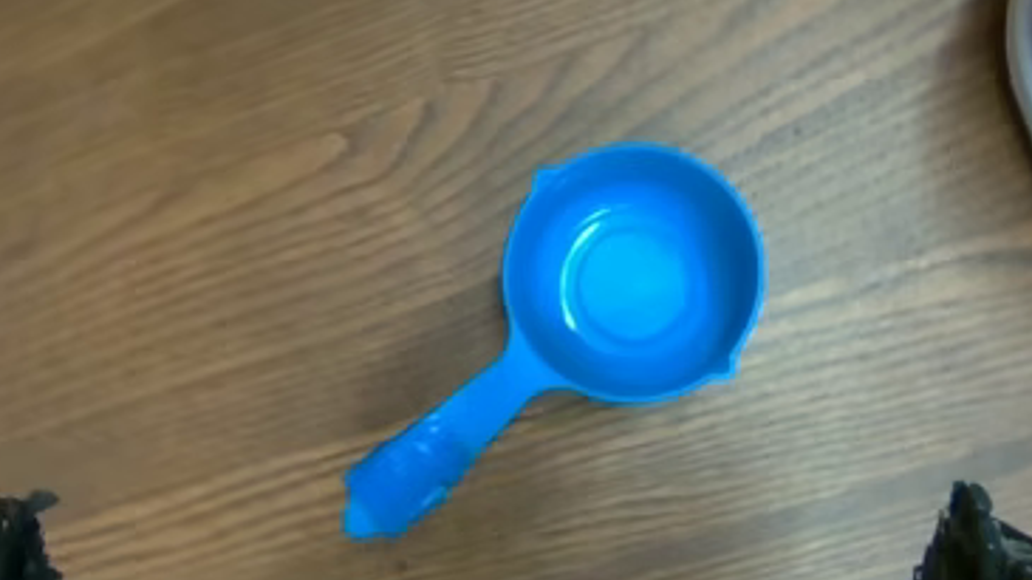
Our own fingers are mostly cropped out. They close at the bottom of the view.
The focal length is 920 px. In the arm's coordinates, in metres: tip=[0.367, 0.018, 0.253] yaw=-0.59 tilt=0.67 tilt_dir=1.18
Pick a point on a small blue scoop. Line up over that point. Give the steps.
Small blue scoop: at (631, 256)
Going straight down, the gripper lands at: (602, 452)
Error right in the image ≈ 0.012 m
Error up in the image ≈ 0.073 m
Image right, in the arm's axes = (cos(yaw), sin(yaw)) = (cos(-0.59), sin(-0.59)) = (0.831, -0.556)
Image up, in the arm's axes = (-sin(yaw), cos(yaw)) = (0.556, 0.831)
Move = error right * image right + error up * image up = 0.012 * (0.831, -0.556) + 0.073 * (0.556, 0.831) = (0.051, 0.054) m
Goal = tip + move = (0.367, 0.018) + (0.051, 0.054) = (0.418, 0.072) m
Distance to move = sqrt(0.051^2 + 0.054^2) = 0.074 m
Lined up before moving (within 0.02 m)? 0.074 >= 0.02, so no
